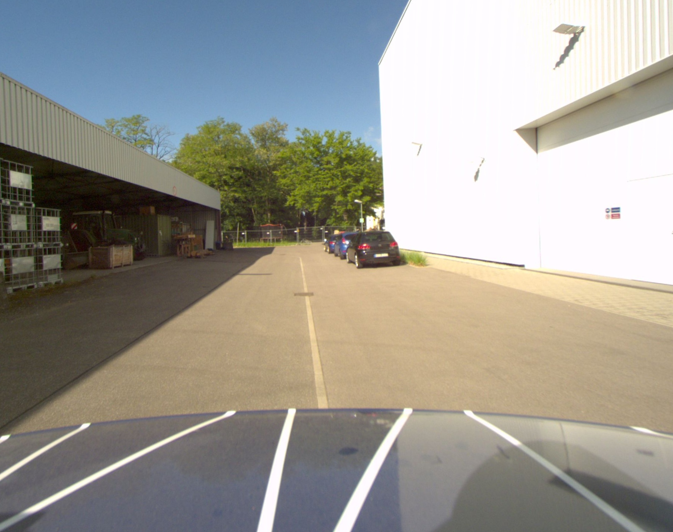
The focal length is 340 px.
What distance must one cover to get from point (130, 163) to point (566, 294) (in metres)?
15.9

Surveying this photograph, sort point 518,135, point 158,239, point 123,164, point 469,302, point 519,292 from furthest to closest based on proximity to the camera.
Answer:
point 158,239, point 123,164, point 518,135, point 519,292, point 469,302

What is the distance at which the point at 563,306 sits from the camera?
7114 millimetres

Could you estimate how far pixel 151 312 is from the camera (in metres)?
6.97

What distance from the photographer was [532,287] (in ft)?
30.0

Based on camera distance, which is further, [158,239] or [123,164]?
[158,239]

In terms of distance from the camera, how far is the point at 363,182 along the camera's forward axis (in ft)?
133

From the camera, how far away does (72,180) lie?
16.4 m

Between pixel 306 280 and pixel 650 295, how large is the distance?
8575 mm

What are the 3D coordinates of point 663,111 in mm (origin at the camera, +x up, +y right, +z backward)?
(3175, 6563, -7686)

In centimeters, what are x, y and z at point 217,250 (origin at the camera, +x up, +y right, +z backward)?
(139, -1079, -2970)

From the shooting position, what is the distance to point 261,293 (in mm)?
9597

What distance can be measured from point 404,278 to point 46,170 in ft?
59.6

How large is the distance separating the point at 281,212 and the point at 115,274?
41340mm

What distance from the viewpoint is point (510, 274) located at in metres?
11.3

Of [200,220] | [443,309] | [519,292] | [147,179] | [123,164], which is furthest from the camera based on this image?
[200,220]

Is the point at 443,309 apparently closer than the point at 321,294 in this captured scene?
Yes

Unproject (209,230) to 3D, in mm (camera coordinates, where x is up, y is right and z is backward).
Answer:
(3406, -12382, -31759)

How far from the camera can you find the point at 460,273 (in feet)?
39.6

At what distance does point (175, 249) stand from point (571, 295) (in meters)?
23.3

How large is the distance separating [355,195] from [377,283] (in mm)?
30451

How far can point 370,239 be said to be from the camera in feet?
45.1

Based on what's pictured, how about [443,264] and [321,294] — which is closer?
[321,294]
